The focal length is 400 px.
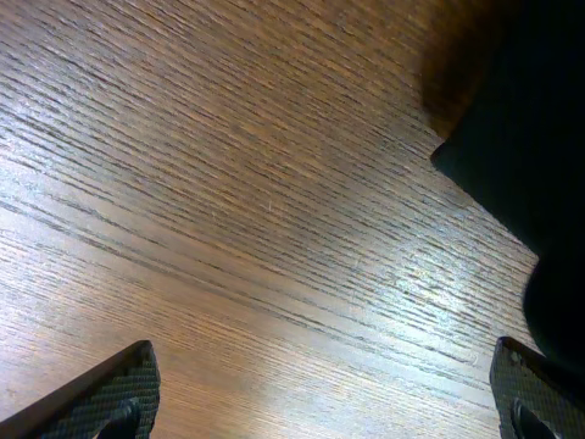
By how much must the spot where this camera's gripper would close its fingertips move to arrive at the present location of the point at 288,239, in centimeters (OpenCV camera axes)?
(-0.9, -2.8, 2.1)

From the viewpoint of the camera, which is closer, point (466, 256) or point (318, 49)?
point (318, 49)

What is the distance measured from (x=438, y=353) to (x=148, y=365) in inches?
3.82

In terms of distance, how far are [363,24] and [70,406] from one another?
8.8 cm

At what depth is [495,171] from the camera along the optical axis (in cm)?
7.7

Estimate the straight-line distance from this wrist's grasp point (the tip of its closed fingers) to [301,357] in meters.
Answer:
0.06

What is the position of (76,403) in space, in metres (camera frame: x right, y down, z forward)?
(-0.036, 0.031, 0.069)

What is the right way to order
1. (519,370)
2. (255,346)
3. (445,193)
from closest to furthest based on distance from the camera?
(519,370) < (445,193) < (255,346)

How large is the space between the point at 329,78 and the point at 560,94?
4.6 cm

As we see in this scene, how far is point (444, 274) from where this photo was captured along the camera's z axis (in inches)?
4.56

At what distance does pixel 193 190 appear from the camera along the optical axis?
0.364ft

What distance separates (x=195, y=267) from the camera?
12.8cm

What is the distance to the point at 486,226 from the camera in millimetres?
104

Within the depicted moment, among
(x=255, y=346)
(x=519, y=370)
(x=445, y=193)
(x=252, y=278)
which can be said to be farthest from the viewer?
(x=255, y=346)

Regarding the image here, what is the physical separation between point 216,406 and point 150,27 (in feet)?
0.51

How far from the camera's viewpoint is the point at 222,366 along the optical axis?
159 millimetres

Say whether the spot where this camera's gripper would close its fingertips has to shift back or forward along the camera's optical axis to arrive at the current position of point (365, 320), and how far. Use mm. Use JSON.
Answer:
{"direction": "forward", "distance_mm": 37}

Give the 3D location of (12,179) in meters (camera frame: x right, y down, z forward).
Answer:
(-0.078, -0.011, 0.118)

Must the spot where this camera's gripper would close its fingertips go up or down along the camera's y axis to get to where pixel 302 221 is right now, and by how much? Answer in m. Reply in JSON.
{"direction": "up", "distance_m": 0.033}

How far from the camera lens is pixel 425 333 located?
0.435 ft

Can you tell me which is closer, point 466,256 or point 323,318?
point 466,256

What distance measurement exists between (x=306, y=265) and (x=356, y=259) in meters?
0.01

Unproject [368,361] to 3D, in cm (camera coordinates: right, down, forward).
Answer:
(2.9, 5.3, 14.5)

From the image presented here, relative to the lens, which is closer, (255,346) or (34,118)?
(34,118)

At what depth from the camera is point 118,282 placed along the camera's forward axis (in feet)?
0.45

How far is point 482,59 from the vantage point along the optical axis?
0.262ft
